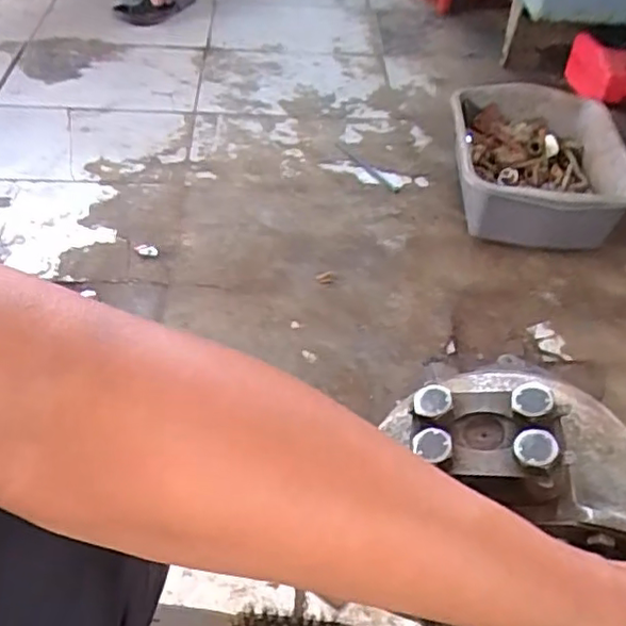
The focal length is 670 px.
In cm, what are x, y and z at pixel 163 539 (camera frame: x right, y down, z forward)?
(-5.0, 7.6, 21.9)

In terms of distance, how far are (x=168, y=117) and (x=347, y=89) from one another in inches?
13.33

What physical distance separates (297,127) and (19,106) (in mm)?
475

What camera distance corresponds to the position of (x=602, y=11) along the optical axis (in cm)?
106.2

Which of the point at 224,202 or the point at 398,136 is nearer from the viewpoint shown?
the point at 224,202

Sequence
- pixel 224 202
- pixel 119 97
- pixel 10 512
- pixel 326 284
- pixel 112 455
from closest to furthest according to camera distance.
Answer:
pixel 112 455 → pixel 10 512 → pixel 326 284 → pixel 224 202 → pixel 119 97

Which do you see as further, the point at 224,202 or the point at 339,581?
the point at 224,202

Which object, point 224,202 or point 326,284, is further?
point 224,202

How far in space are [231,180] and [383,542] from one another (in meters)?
0.906

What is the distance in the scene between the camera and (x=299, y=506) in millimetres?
216

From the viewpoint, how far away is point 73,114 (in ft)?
3.699

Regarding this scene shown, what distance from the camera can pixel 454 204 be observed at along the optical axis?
41.40 inches

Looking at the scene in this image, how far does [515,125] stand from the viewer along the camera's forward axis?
105.4cm

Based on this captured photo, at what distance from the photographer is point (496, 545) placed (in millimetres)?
236

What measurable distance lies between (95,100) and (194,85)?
0.590ft

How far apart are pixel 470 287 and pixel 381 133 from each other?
36.9 centimetres

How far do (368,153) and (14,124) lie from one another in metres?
0.600

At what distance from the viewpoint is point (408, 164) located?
44.50 inches

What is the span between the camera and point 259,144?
112.8 centimetres

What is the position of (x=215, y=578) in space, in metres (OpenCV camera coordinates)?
(-0.098, 0.266, 0.655)

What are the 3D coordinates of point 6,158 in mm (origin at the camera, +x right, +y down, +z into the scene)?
(-498, -252, 1069)

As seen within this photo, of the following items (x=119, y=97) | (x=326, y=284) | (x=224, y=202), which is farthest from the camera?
(x=119, y=97)

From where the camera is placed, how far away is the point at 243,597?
2.115 feet
